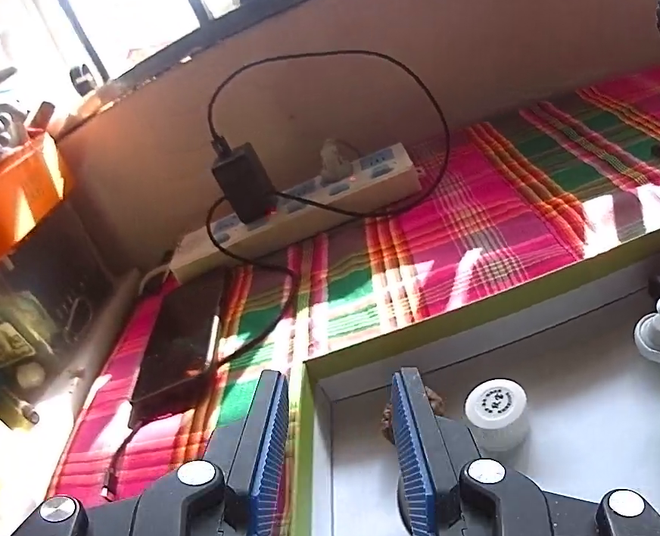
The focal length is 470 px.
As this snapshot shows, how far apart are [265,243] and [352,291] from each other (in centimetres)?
13.4

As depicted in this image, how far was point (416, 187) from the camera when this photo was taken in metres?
0.405

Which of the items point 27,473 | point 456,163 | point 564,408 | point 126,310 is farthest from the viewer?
point 126,310

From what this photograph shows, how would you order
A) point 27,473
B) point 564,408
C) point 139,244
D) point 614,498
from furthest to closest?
point 139,244, point 27,473, point 564,408, point 614,498

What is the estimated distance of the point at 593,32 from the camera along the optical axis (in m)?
0.424

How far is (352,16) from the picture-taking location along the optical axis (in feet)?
1.430

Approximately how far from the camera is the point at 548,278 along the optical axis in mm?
205

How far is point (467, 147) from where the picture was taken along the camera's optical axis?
1.461ft

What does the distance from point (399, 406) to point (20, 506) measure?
0.350 meters

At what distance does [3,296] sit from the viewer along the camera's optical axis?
39.4 centimetres

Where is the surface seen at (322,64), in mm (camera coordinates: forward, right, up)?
(463, -9, 216)

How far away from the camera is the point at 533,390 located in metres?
0.198

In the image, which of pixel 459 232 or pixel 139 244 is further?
pixel 139 244

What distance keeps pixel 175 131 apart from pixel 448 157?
303 millimetres

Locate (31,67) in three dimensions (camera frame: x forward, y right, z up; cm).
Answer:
(43.2, -35.4, 23.5)

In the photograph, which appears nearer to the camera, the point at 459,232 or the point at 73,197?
the point at 459,232

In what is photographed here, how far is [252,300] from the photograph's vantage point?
38.2 cm

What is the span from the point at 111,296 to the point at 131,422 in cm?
27.3

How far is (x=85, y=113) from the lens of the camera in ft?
1.615

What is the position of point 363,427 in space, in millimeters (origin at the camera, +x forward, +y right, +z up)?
(225, 17, -80)

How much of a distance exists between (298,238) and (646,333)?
31.1 cm

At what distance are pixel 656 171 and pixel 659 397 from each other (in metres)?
0.204
